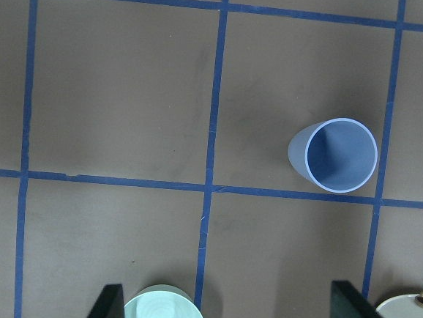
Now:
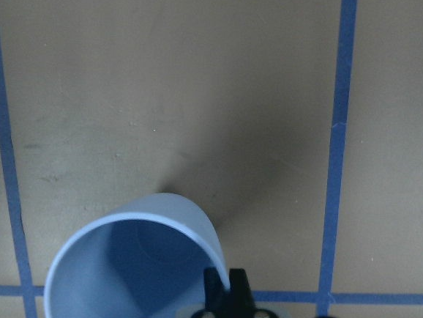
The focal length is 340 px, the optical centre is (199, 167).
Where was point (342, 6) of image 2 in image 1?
[394, 45]
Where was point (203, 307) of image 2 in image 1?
on the gripper
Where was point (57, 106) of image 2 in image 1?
[247, 80]
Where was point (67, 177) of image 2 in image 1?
[245, 120]
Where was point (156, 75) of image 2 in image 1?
[301, 69]
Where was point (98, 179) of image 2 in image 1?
[262, 122]
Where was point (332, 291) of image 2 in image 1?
[382, 197]
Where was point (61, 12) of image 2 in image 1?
[258, 33]
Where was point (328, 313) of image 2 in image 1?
[380, 212]
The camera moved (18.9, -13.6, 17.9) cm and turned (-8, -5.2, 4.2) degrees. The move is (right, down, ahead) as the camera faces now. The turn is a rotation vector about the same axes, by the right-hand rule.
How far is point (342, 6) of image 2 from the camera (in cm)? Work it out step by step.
In image 1: (394, 45)
Lens distortion: small
With the camera's turn undone = (394, 45) rotated by (8, 5.2, -4.2) degrees = (440, -39)
Shift in x = 440 − 342 = 98 px
Pixels from centre = 440 − 199 = 241 px
Depth = (focal length × move right − pixels from centre × move ahead) / shift = (340 × 18.9 − 241 × 17.9) / 98 = (6426 − 4313.9) / 98 = 2112.1 / 98 = 21.6 cm
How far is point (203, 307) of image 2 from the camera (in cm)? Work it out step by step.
In image 1: it moves with the camera, so can't triangulate
Depth ≈ 12.5 cm
